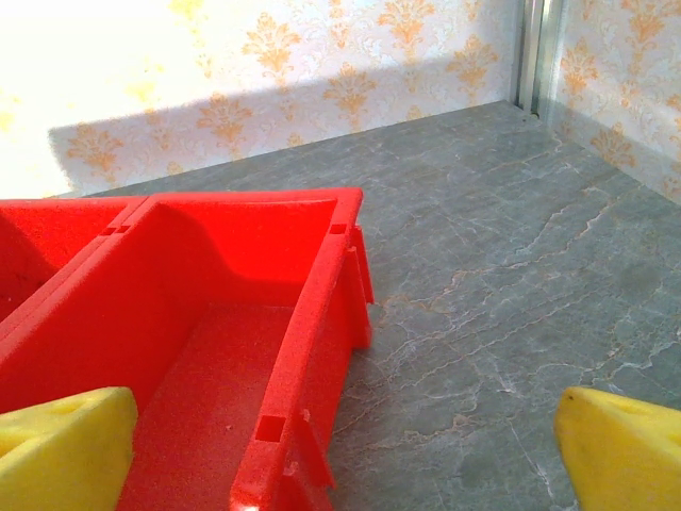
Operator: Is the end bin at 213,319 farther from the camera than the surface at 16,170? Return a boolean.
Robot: False
